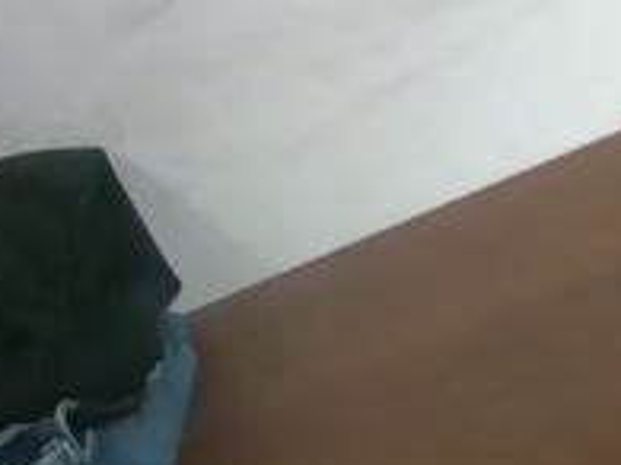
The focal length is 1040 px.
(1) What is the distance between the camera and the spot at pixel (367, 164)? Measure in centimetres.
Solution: The spot at pixel (367, 164) sits about 62 centimetres away.
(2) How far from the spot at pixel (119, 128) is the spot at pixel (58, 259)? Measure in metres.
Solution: About 0.13 metres apart.
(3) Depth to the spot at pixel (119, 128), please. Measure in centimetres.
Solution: Somewhere near 61 centimetres.
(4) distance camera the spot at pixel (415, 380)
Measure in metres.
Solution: I'd say 0.48 metres.
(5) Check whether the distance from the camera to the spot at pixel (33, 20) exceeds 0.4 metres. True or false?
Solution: True.
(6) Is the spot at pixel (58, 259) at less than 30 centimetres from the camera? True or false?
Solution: False.
